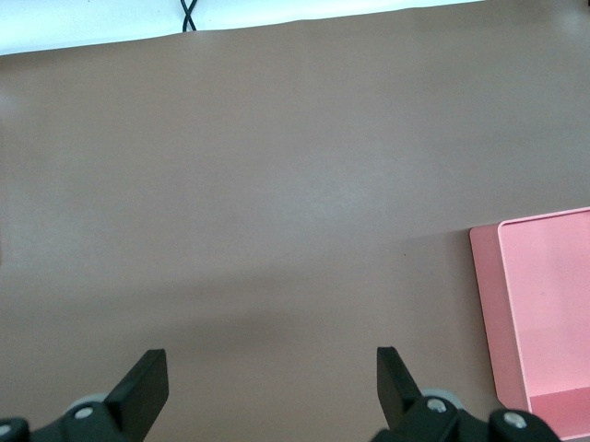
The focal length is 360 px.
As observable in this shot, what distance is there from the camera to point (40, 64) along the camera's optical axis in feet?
1.974

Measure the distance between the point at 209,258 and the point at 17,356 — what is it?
1.161 feet

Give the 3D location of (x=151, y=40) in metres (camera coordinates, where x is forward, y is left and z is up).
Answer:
(0.608, 0.250, 0.312)

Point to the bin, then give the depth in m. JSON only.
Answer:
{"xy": [543, 305], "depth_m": 0.606}

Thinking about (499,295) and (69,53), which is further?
(69,53)

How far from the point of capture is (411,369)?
0.599 meters

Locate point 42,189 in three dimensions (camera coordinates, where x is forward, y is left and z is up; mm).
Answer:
(594, 428, 56)

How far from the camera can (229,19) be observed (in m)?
0.611

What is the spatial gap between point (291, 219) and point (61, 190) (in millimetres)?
391

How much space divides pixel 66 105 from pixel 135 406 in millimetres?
642

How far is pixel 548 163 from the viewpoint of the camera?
618mm

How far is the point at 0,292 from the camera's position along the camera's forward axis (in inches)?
23.04

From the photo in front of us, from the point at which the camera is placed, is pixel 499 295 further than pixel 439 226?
No

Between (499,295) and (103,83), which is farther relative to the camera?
(103,83)

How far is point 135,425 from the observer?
12.0cm

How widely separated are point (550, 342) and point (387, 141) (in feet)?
1.454

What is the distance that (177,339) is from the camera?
1.938ft

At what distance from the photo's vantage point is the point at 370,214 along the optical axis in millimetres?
607
